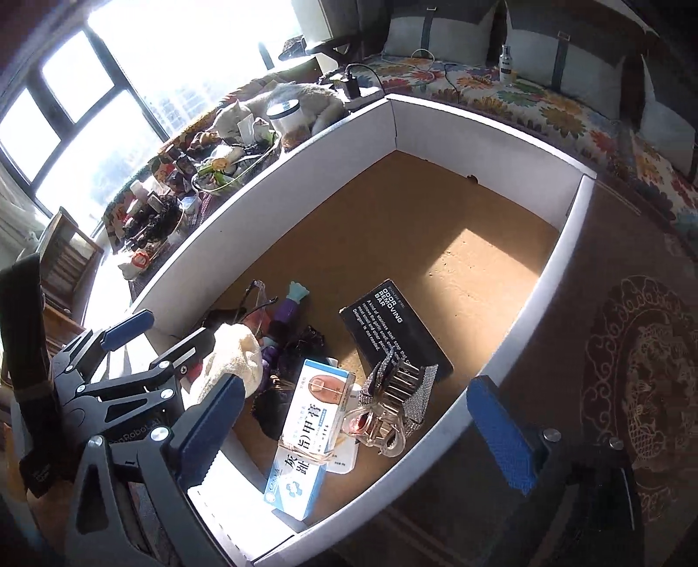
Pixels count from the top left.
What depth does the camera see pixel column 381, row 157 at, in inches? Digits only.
15.3
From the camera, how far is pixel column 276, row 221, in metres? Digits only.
0.331
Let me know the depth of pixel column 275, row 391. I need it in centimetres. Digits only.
22.8
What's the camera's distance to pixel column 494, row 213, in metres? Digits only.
0.296
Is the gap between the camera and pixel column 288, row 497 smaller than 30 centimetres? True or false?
true
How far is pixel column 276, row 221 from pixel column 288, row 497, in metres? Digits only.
0.314
